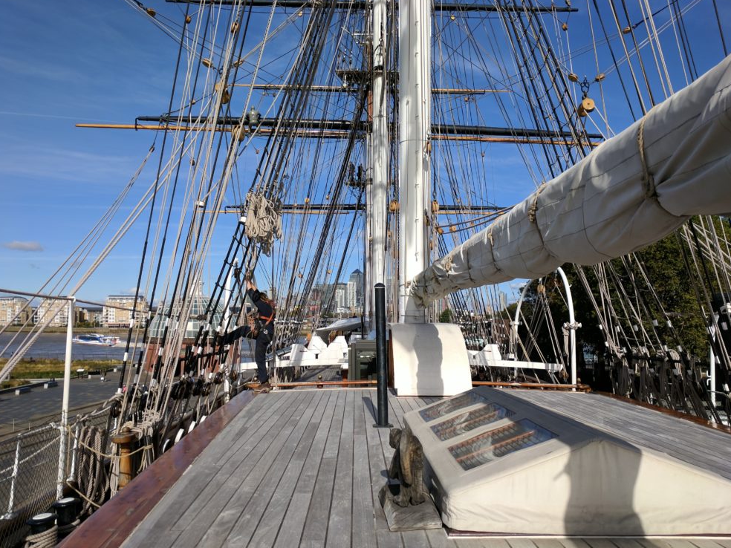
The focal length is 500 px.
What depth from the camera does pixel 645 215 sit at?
1796 mm

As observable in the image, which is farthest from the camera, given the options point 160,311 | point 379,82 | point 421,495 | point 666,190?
point 379,82

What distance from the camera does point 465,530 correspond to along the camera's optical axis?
234 centimetres

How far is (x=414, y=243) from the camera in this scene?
658cm

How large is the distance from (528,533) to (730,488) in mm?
915

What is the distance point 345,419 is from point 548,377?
9.32 m

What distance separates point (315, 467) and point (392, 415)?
1.70 meters

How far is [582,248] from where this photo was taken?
222cm

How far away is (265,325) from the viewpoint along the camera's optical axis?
7.41 m

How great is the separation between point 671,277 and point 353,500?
20.0 metres

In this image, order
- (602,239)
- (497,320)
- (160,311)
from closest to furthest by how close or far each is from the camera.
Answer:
(602,239) → (160,311) → (497,320)

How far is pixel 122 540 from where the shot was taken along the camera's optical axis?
7.40 ft

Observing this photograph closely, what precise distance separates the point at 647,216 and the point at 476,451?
1485mm

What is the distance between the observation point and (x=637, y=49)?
17.6 feet

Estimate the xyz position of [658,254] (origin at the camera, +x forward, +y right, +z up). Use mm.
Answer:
(19624, 11512, 772)

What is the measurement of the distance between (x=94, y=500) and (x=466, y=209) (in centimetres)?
1429

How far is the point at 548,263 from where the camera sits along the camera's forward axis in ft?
8.88

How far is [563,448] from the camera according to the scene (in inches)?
88.7

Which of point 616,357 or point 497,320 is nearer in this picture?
point 616,357

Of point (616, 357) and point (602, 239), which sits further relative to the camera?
point (616, 357)

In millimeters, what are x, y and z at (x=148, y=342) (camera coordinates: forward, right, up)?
(5761, -2533, -801)

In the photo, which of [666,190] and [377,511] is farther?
[377,511]

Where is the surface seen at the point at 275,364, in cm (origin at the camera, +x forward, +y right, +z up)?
(748, -135, -136)
